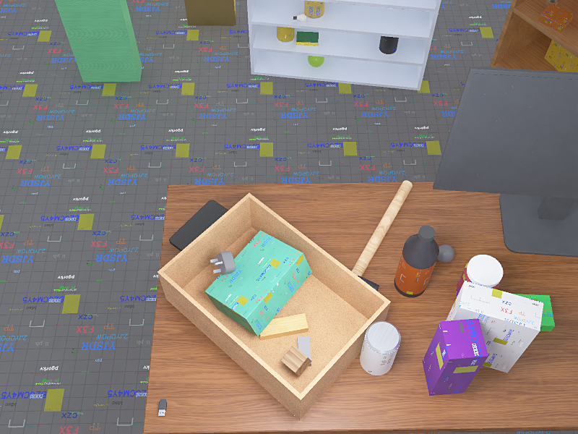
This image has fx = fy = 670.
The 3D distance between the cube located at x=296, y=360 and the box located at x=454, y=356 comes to 1 ft.
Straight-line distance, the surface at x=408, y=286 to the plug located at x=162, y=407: 2 ft.
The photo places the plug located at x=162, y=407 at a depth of 4 ft.
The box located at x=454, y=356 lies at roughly 4 ft from the camera.
